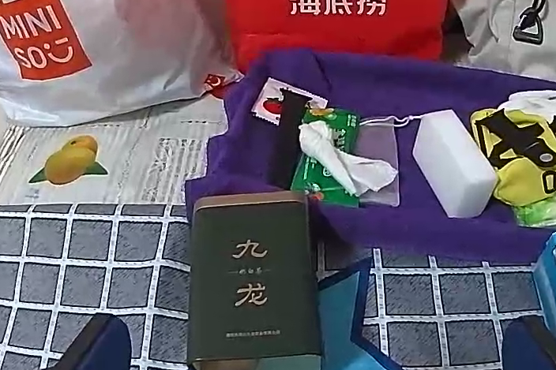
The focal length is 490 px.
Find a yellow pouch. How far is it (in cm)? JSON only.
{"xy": [520, 144], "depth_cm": 37.4}
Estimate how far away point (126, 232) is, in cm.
36.7
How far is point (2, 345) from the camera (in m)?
0.309
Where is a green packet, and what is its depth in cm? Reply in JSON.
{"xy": [309, 173], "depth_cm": 40.6}
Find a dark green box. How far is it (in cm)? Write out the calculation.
Pixel: (252, 283)
Edge pixels: (189, 295), (316, 286)
Span in pixels = √((316 - 189)² + (295 - 286)²) = 127 px
Real span ≈ 7.7 cm
Depth = focal length · real span / span in pixels = 490 · 7.7 / 127 = 29.7 cm
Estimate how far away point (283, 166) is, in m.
0.416
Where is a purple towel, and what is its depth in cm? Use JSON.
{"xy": [374, 87], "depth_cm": 49.3}
